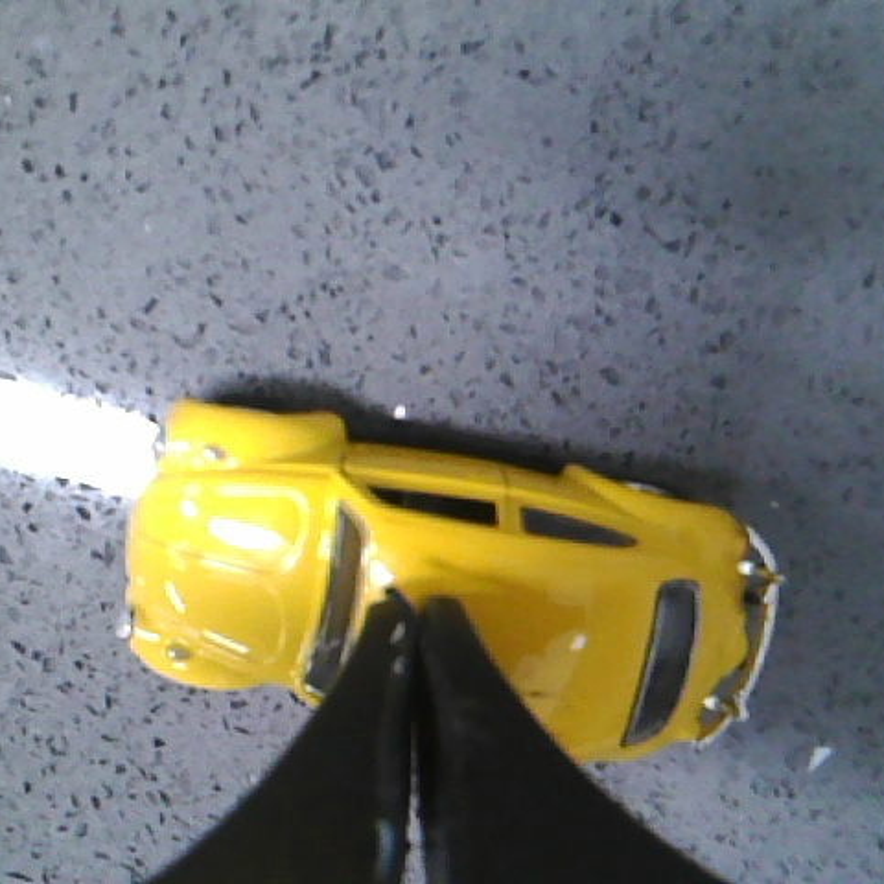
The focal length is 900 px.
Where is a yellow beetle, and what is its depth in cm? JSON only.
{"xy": [621, 599], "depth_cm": 13.3}
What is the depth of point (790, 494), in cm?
16.6
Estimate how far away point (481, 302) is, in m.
0.162
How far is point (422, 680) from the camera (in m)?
0.094
